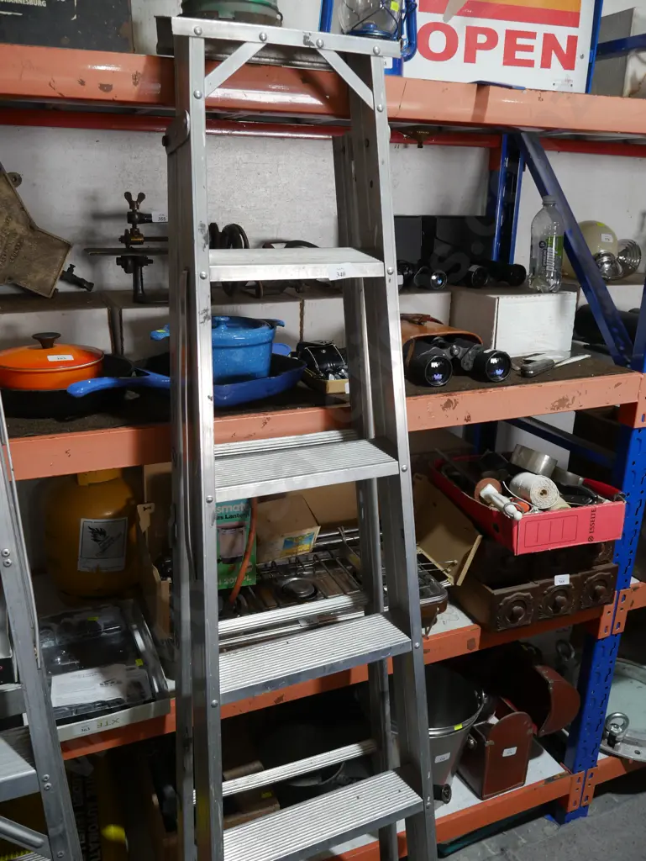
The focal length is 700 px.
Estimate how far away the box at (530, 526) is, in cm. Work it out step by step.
Edges: (431, 481), (625, 508)
Real size ~ 44.2 cm
Apparent size = sqrt((625 - 431)**2 + (508 - 481)**2) = 196 px
Depth = focal length * real size / apparent size = 700 * 44.2 / 196 = 157.9 cm
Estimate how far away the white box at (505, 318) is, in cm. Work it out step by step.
Edges: (449, 321), (573, 322)
Real size ~ 31.1 cm
Apparent size = sqrt((573 - 449)**2 + (322 - 321)**2) = 124 px
Depth = focal length * real size / apparent size = 700 * 31.1 / 124 = 175.6 cm
